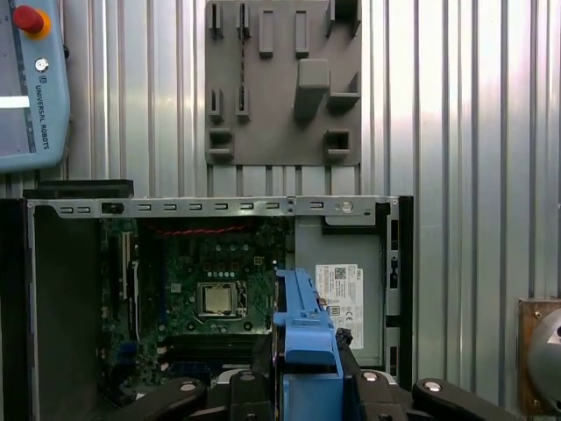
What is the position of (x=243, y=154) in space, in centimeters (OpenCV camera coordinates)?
(-4.9, -7.9, 45.8)

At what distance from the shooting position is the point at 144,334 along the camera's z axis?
402mm

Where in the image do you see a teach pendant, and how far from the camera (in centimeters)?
(31, 87), 42.6 centimeters

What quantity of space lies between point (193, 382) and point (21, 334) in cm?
28.7

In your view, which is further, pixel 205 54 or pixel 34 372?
pixel 205 54

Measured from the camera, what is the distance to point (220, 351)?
450mm

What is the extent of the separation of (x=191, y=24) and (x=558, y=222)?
1.845ft

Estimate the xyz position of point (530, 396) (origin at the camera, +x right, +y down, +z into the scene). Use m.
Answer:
(0.336, 0.244, 0.461)

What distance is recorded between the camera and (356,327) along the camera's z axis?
0.312 m

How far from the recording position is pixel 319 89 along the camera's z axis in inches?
12.71

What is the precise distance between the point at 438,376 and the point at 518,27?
1.587ft

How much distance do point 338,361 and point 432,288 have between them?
39.1 cm

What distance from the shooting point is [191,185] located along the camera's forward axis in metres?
0.464

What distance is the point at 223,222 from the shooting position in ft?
1.012

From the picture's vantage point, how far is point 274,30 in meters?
0.451

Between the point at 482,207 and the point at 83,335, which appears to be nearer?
the point at 83,335

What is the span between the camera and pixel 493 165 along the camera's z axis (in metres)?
0.463

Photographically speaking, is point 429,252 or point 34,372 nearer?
point 34,372
